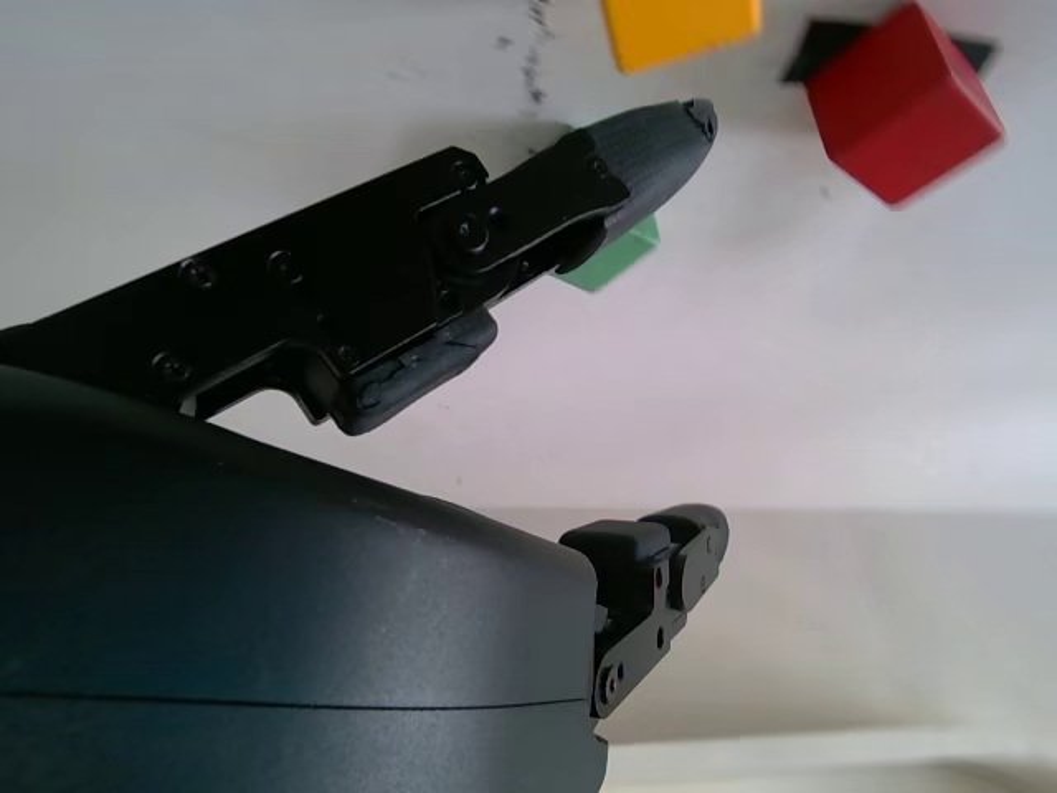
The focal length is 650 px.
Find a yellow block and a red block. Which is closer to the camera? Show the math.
Yellow block: pixel (676, 25), depth ≈ 20.1 cm
Red block: pixel (907, 98), depth ≈ 23.2 cm
Depths: 20.1 < 23.2
Closer to the camera: yellow block
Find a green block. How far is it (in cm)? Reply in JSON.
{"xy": [606, 270], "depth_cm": 30.2}
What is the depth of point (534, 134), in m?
0.293
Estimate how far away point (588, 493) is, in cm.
72.2
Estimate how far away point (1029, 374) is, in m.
0.509
